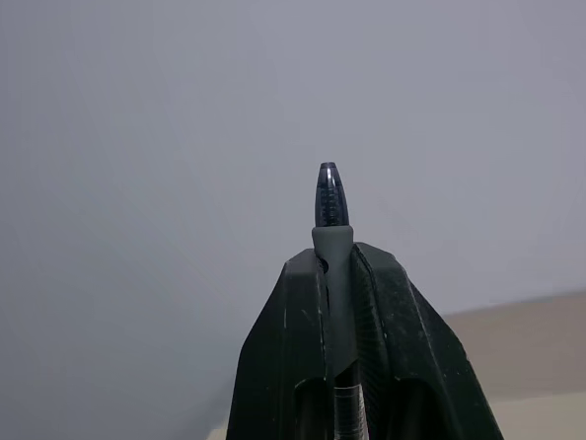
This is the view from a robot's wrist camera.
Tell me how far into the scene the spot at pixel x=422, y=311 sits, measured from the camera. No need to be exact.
3 inches
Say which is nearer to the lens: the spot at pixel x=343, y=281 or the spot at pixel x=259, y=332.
the spot at pixel x=259, y=332
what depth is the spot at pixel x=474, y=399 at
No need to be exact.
2 inches
